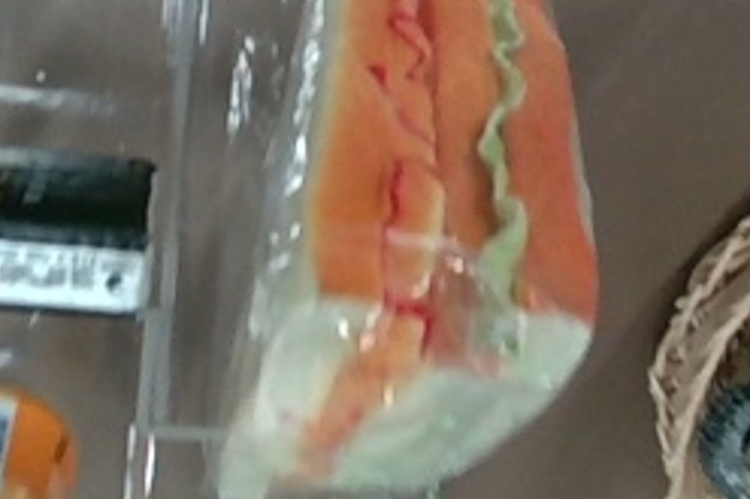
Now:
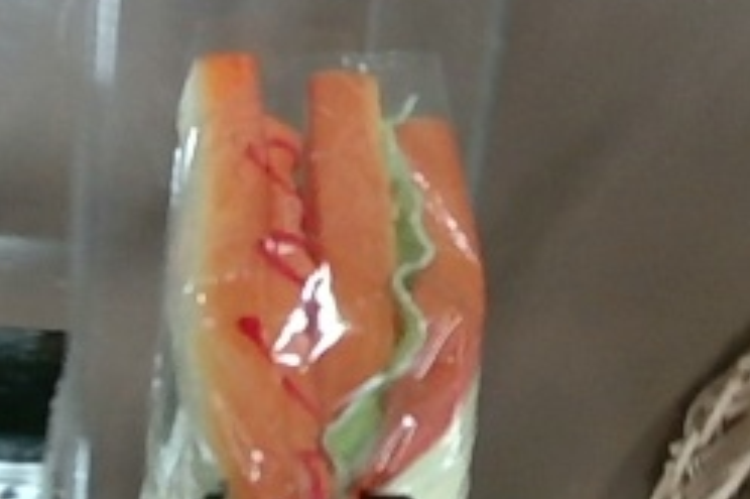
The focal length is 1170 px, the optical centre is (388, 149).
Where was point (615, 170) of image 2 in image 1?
[628, 46]
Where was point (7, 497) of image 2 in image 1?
[113, 283]
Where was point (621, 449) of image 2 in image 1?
[630, 309]
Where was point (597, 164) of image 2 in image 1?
[612, 40]
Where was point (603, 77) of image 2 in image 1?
out of view
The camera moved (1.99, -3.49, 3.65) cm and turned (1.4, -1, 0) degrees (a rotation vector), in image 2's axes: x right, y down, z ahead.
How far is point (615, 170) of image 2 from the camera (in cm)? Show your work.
Match in image 1: (628, 46)
Lens distortion: small
Corrected for the turn = (628, 46) rotated by (-1.4, 1, 0) degrees = (649, 74)
Shift in y = 74 - 170 = -96 px
Pixels from centre = 74 - 149 = -75 px
Depth = (focal length * move down - pixels from centre * move ahead) / shift = (1170 * (-3.49) - (-75) * 3.65) / (-96) = (-4083.3 - (-273.75)) / (-96) = -3809.55 / (-96) = 39.7 cm
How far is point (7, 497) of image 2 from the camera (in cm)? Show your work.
Match in image 1: (113, 283)
Lens distortion: small
Corrected for the turn = (113, 283) rotated by (-1.4, 1, 0) degrees = (134, 311)
Shift in y = 311 - 497 = -186 px
Pixels from centre = 311 - 149 = 162 px
Depth = (focal length * move down - pixels from centre * move ahead) / shift = (1170 * (-3.49) - 162 * 3.65) / (-186) = (-4083.3 - 591.3) / (-186) = -4674.6 / (-186) = 25.1 cm
